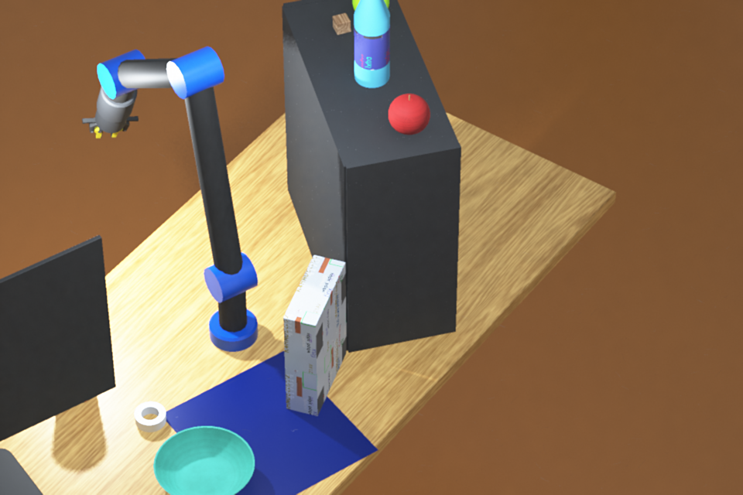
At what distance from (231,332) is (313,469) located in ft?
1.072

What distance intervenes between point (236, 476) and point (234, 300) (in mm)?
330

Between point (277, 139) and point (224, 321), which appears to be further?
point (277, 139)

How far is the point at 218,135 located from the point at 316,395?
484 millimetres

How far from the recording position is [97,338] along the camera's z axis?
4635 millimetres

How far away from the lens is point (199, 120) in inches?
184.21

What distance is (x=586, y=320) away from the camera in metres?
5.892

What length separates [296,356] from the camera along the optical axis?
4768 millimetres

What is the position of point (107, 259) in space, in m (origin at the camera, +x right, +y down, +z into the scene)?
(-0.567, 0.026, 6.022)

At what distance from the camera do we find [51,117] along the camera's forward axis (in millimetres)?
6345

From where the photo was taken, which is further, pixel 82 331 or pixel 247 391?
pixel 247 391

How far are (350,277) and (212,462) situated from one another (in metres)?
0.398

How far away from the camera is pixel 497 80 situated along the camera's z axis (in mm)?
6432

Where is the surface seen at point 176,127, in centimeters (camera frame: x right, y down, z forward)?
(-44.0, -27.1, 632.1)

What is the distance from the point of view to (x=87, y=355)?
4648 millimetres

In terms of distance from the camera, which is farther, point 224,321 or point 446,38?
point 446,38

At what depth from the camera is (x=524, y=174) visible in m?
5.293
